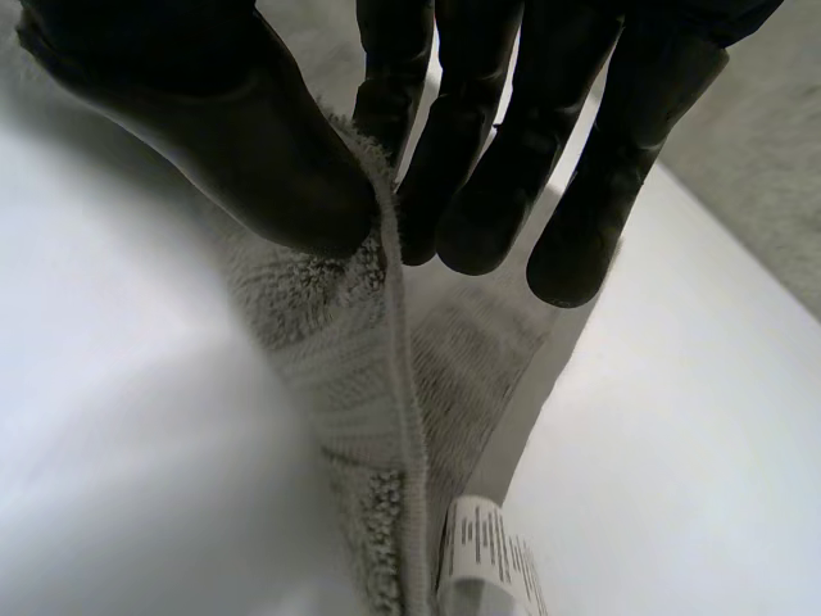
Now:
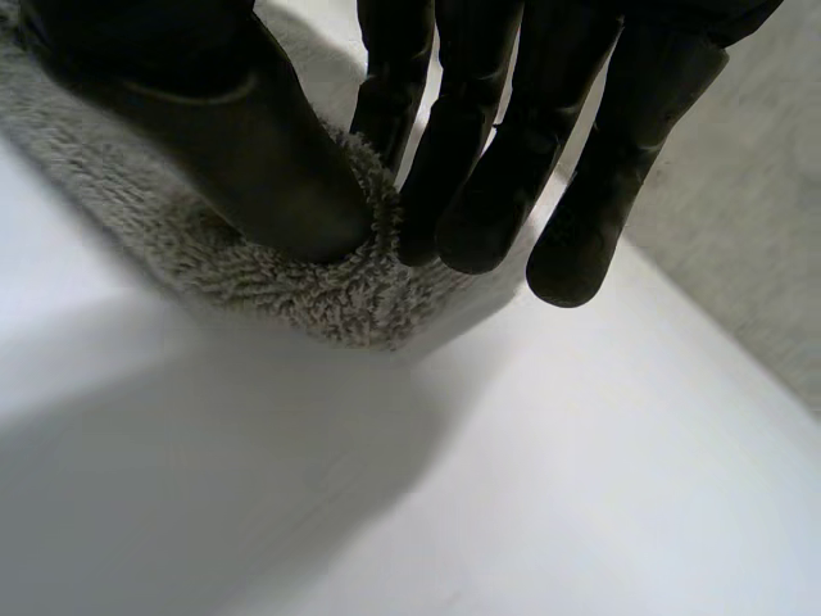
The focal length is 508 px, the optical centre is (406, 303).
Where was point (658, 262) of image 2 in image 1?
[817, 311]
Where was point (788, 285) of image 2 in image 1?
out of view
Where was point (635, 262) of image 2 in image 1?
[788, 311]
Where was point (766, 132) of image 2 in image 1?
out of view
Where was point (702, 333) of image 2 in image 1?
out of view
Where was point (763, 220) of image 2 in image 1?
out of view
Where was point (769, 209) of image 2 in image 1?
out of view
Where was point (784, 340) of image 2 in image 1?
out of view
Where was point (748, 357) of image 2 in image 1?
out of view
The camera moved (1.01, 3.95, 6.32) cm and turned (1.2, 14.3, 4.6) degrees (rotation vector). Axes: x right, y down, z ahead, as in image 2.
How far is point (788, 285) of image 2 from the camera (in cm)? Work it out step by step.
Same point in image 1: out of view, so can't triangulate
Estimated depth ≈ 52.8 cm
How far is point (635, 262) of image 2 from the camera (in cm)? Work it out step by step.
Same point in image 1: (788, 311)
Lens distortion: small
Without the rotation = (788, 311) rotated by (-1.2, -14.3, -4.6) degrees = (618, 298)
Parallax in y = 298 - 262 = 36 px
Pixels from centre = 298 - 303 = -5 px
Depth = (focal length · move down - pixels from centre · move ahead) / parallax = (508 · 3.95 - (-5) · 6.32) / 36 = (2006.6 - (-31.6)) / 36 = 2038.2 / 36 = 56.6 cm
